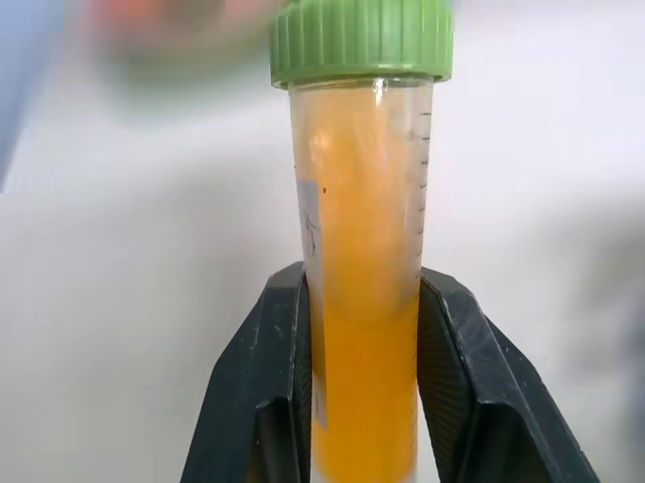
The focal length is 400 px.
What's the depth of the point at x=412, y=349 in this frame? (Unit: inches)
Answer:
3.2
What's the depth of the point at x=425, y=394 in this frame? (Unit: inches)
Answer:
3.1
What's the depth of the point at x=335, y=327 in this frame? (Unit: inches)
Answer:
3.0
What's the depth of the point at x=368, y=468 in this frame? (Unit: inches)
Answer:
3.4
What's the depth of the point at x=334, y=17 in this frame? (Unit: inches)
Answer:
2.3
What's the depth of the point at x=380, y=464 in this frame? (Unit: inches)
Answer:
3.4
